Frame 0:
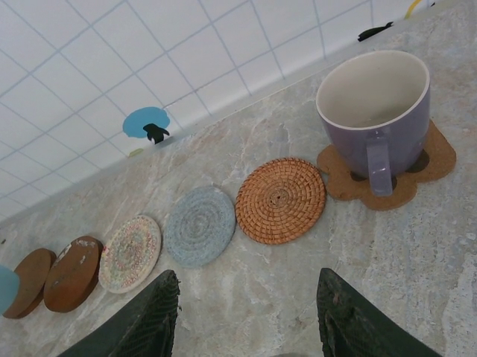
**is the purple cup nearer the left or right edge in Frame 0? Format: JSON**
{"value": "right"}

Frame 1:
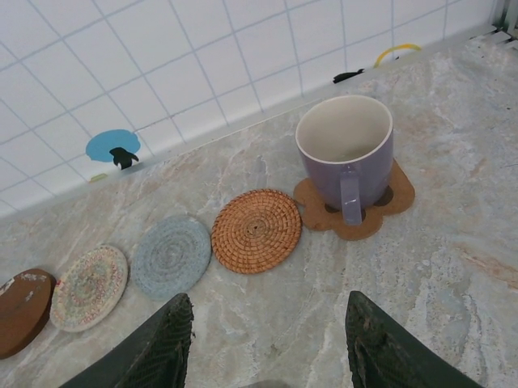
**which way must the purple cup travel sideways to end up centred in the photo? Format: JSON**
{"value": "left"}

